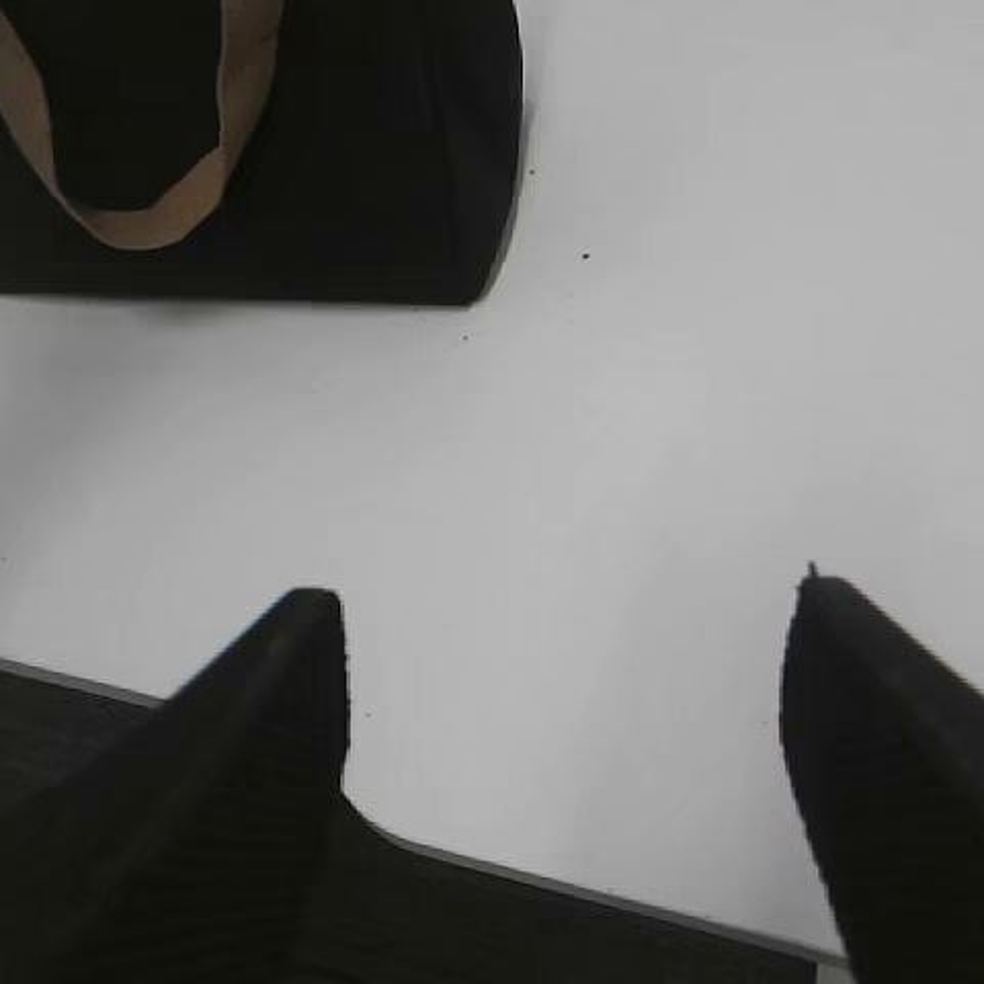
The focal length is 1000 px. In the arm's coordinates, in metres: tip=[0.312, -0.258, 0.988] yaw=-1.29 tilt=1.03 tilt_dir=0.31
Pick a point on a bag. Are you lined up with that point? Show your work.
Bag: pixel (329, 165)
Going straight down, the gripper lands at: (594, 945)
Offset right in the image ≈ -0.097 m
Offset up in the image ≈ 0.275 m
Image right, in the arm's axes = (cos(yaw), sin(yaw)) = (cos(-1.29), sin(-1.29)) = (0.277, -0.961)
Image up, in the arm's axes = (-sin(yaw), cos(yaw)) = (0.961, 0.277)
Move = offset right × image right + offset up × image up = -0.097 × (0.277, -0.961) + 0.275 × (0.961, 0.277) = (0.237, 0.169) m
Goal = tip + move = (0.312, -0.258) + (0.237, 0.169) = (0.549, -0.089) m
Length of the move = √(0.237² + 0.169²) = 0.291 m
Lined up (within 0.02 m)? 0.291 ≥ 0.02, so no
